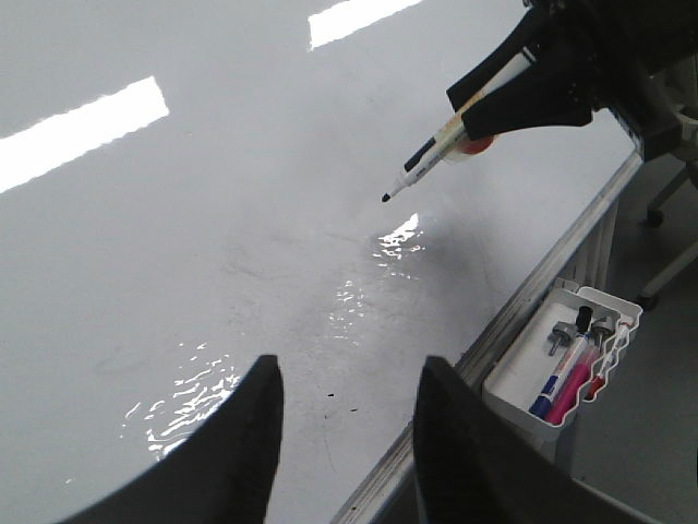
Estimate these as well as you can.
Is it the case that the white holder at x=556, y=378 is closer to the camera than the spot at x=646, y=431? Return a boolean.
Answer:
True
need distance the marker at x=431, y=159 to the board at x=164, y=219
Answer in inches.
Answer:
About 7.0 in.
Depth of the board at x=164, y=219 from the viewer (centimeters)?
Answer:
About 33.4 cm.
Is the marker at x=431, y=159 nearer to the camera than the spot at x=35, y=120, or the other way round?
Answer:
The spot at x=35, y=120.
